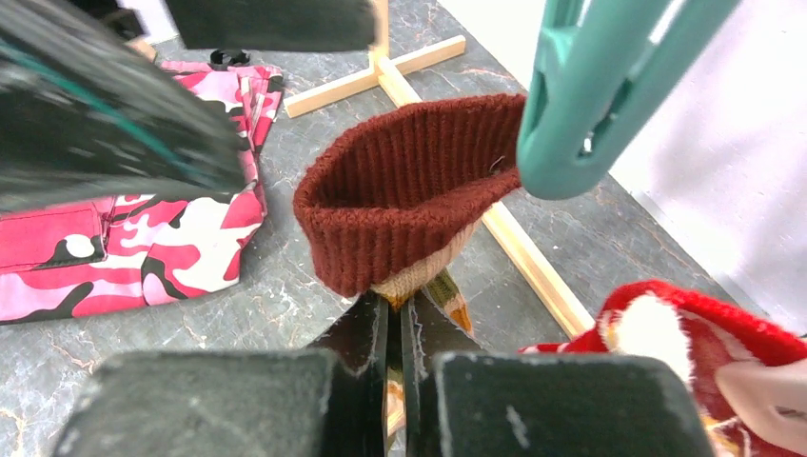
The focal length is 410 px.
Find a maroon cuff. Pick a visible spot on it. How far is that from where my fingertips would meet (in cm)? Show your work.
Where the fingertips would meet: pixel (397, 276), depth ≈ 15.0 cm
Maroon cuff: pixel (400, 200), depth ≈ 11.6 cm
Forward = object depth - fingertip depth = 11.6 - 15.0 = -3.4 cm
Right of the fingertips ≈ 0.1 cm
Down from the fingertips ≈ -2.5 cm
Distance = √(forward² + right² + down²) = √((-3.4)² + 0.1² + (-2.5)²) = 4.2 cm
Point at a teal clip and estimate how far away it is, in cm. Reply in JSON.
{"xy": [590, 105], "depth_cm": 7.8}
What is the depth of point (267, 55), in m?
0.595
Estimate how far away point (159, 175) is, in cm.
7.4
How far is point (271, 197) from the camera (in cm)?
47.8
